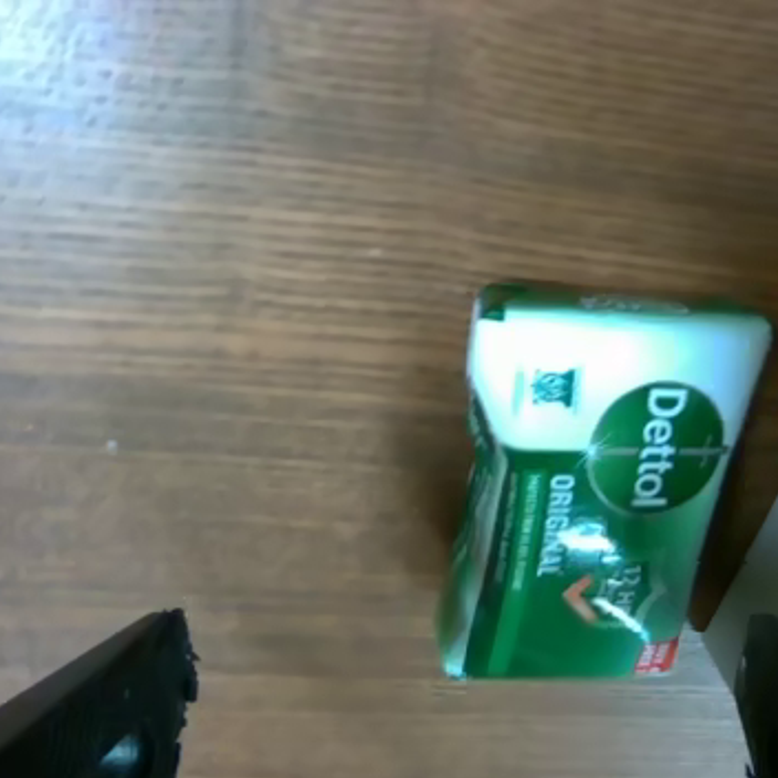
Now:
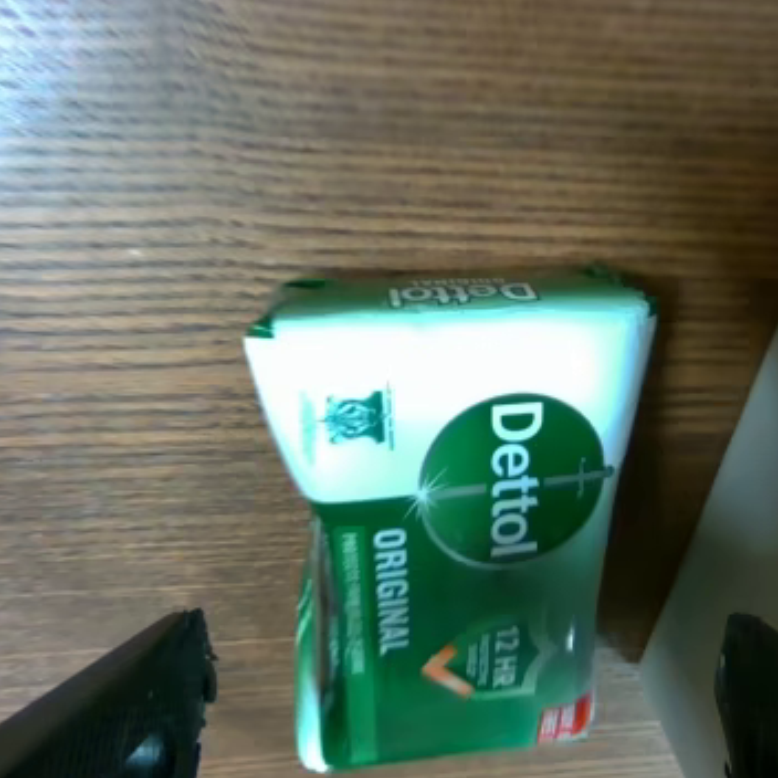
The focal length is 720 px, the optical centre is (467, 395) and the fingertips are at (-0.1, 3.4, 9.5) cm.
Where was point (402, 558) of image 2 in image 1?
[568, 498]
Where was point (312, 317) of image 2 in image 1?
[532, 309]
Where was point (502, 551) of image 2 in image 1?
[640, 502]
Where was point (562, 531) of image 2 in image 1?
[686, 492]
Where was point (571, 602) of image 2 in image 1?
[682, 552]
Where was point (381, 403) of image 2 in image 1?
[573, 378]
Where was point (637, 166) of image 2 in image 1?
[757, 223]
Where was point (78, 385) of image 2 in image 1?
[310, 351]
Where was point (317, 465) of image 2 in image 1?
[519, 419]
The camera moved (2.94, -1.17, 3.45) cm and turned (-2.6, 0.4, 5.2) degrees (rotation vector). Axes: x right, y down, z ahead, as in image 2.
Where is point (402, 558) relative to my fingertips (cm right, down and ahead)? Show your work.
Same point in image 1: (568, 498)
Lens distortion: small
Without the rotation = (568, 498) rotated by (2.6, -0.4, -5.2) degrees = (570, 456)
Disparity in x = 570 - 402 = 168 px
Pixels from centre = 570 - 467 = 103 px
Depth = (focal length * move right - pixels from centre * move ahead) / disparity = (720 * 2.94 - 103 * 3.45) / 168 = (2116.8 - 355.35) / 168 = 1761.45 / 168 = 10.5 cm
Right of the camera = (x - centre x) * depth / focal length = (402 - 467) * 10.5 / 720 = -0.9 cm
Down from the camera = (y - centre y) * depth / focal length = (558 - 395) * 10.5 / 720 = 2.4 cm
From the fingertips = (right, down, depth) - fingertips = (-0.9, 2.4, 10.5) - (-0.1, 3.4, 9.5) = (-0.8, -1.0, 1.0) cm
Is that point where the fingertips would close? maybe
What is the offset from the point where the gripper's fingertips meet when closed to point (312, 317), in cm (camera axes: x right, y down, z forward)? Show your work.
Same point in image 1: (532, 309)
Lens distortion: small
Without the rotation = (532, 309) rotated by (2.6, -0.4, -5.2) degrees = (518, 270)
Disparity in x = 518 - 312 = 206 px
Pixels from centre = 518 - 467 = 51 px
Depth = (focal length * move right - pixels from centre * move ahead) / disparity = (720 * 2.94 - 51 * 3.45) / 206 = (2116.8 - 175.95) / 206 = 1940.85 / 206 = 9.4 cm
Right of the camera = (x - centre x) * depth / focal length = (312 - 467) * 9.4 / 720 = -2.0 cm
Down from the camera = (y - centre y) * depth / focal length = (317 - 395) * 9.4 / 720 = -1.0 cm
From the fingertips = (right, down, depth) - fingertips = (-2.0, -1.0, 9.4) - (-0.1, 3.4, 9.5) = (-1.9, -4.4, -0.1) cm
Is that point where the fingertips would close? no
